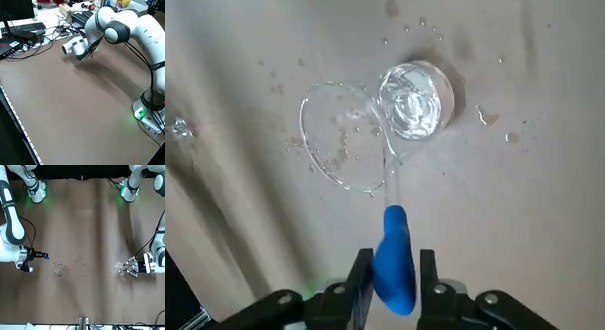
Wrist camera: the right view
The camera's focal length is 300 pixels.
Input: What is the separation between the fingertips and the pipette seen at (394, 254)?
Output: Measured from the fingertips, the pipette seen at (394, 254) is 2.0 centimeters away.
